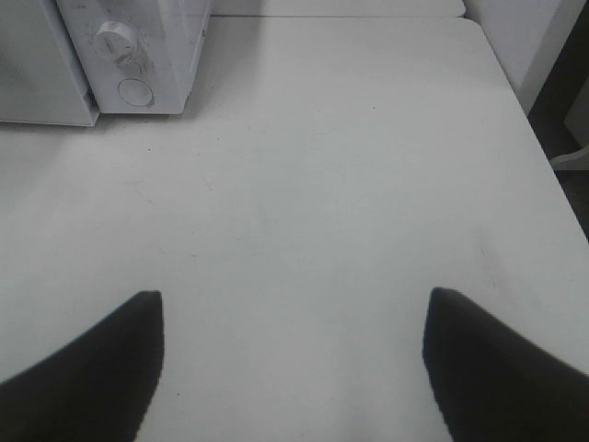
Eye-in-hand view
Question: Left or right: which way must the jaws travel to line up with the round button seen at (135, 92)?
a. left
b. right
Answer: a. left

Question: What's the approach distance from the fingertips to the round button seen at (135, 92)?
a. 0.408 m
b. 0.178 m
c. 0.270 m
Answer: a. 0.408 m

